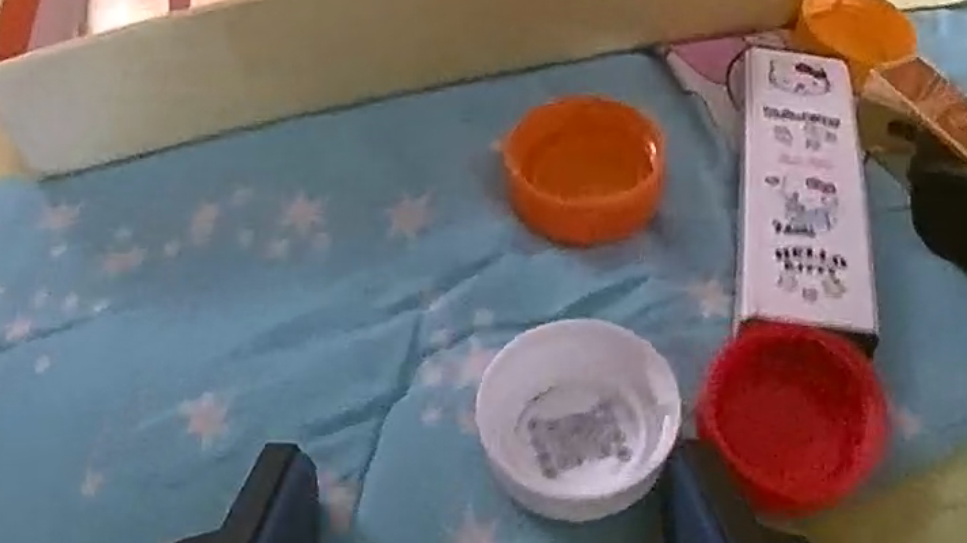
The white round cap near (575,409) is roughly 31 mm across.
